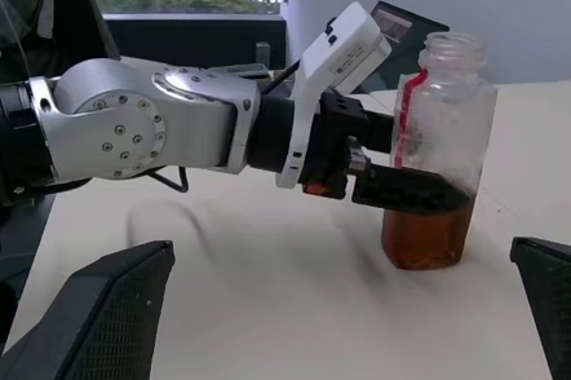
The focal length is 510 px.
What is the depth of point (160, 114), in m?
0.287
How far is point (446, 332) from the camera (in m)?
0.317
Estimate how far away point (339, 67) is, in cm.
30.1
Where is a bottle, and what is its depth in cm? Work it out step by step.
Location: (445, 110)
Edges: (418, 268), (457, 34)
Span in the image = √((457 − 418)² + (268 − 34)²) = 237 px
Physical span ≈ 16.3 cm
Distance from the camera = focal length × physical span ÷ span in the image = 510 × 16.3 ÷ 237 = 35.1 cm
